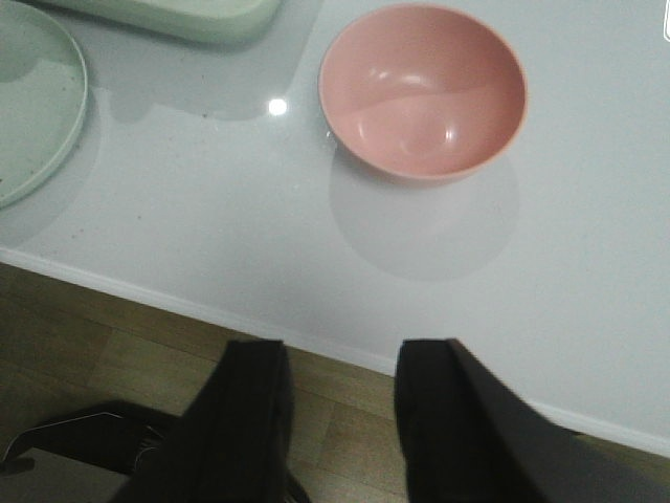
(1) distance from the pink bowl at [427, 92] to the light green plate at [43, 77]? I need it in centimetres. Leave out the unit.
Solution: 28.6
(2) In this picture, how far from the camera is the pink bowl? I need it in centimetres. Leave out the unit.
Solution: 38.2
